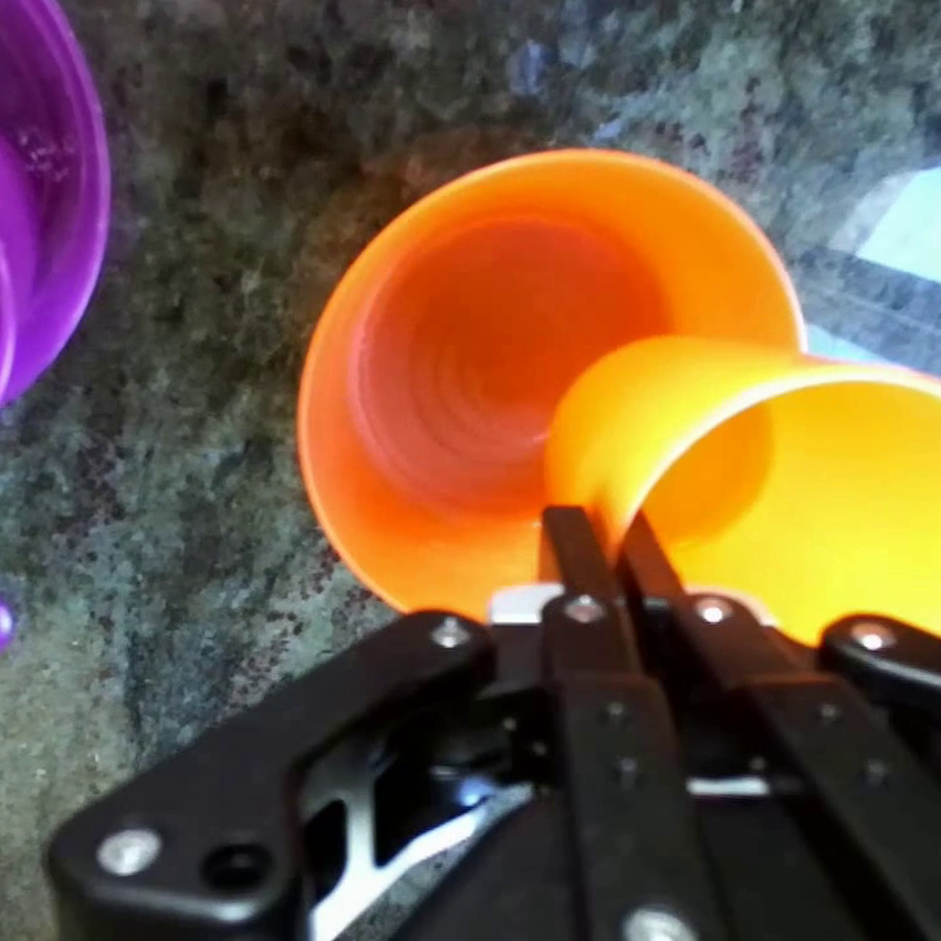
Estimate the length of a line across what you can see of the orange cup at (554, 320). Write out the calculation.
Real size ≈ 11.1 cm
Edges: (320, 523), (710, 187)
Size in pixels = √((710 − 320)² + (523 − 187)²) = 515 px
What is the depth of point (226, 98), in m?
0.227
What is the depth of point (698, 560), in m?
0.234
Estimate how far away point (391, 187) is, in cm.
24.1
